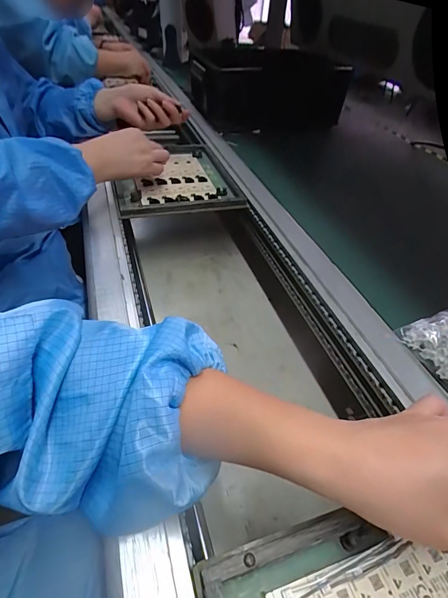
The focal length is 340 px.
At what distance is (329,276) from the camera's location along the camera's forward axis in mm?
431

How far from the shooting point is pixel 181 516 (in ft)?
0.79

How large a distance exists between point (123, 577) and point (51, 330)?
15.8cm

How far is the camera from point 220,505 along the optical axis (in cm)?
34.8

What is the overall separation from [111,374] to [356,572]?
0.20 meters

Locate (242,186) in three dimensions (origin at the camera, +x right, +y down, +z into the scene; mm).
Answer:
(32, -194, 589)

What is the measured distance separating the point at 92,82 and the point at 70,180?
14.86 inches

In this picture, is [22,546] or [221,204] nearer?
[22,546]

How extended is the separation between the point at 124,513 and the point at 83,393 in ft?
0.26

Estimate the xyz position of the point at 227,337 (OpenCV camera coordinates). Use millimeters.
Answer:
(6, 56, 487)

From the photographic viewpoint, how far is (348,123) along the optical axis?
0.85 metres

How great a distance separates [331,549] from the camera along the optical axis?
22.8 cm

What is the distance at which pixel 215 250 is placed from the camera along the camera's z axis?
0.64 meters

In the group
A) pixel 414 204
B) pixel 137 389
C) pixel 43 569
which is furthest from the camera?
pixel 414 204

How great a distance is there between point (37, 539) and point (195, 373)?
320 millimetres

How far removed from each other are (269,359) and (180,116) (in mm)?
497

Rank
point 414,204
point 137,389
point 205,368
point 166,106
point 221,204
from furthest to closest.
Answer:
point 414,204, point 166,106, point 221,204, point 205,368, point 137,389

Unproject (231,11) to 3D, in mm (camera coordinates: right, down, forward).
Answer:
(21, -793, 938)

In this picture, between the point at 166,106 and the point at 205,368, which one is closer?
the point at 205,368

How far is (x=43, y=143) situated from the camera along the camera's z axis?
40.1 cm

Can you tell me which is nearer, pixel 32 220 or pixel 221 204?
pixel 32 220

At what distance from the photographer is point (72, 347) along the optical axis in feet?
0.74

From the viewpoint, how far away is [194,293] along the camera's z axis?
0.55 m
